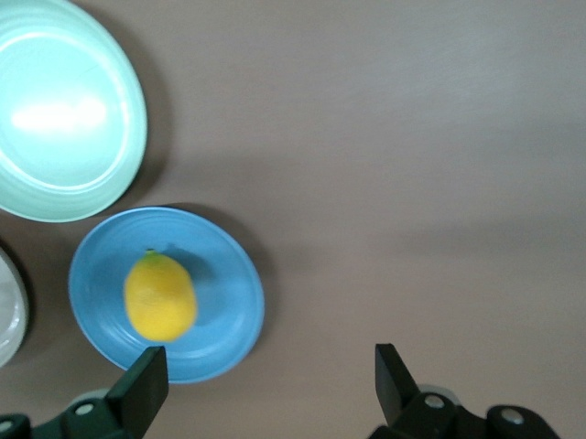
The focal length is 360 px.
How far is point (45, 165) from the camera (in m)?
0.33
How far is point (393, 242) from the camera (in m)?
0.35
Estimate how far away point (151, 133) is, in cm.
33.1
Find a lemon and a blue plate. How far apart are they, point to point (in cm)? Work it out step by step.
Lemon: pixel (161, 295), depth ≈ 31.6 cm
Blue plate: pixel (224, 302), depth ≈ 36.4 cm
Gap in the image plane ≈ 5.0 cm
Depth gap = 36.4 - 31.6 = 4.8 cm
Straight-line distance = sqrt(gap in the image plane^2 + depth gap^2) = sqrt(5.0^2 + 4.8^2) = 6.9 cm
